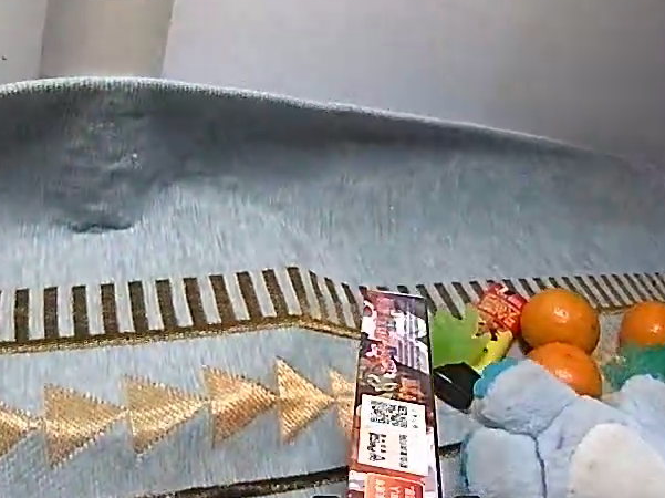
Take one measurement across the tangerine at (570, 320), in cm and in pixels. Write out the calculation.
Physical span ≈ 3.5 cm
Edges: (521, 316), (599, 323)
Span in the image = √((599 - 521)² + (323 - 316)²) = 78 px
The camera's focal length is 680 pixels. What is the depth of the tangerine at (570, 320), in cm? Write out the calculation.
Distance from the camera = focal length × physical span / span in the image = 680 × 3.5 / 78 = 30.5 cm
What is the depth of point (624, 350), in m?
0.326
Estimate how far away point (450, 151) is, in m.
0.344
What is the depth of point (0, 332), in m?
0.202
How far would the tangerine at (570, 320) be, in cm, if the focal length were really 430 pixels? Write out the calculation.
Distance from the camera = focal length × physical span / span in the image = 430 × 3.5 / 78 = 19.3 cm
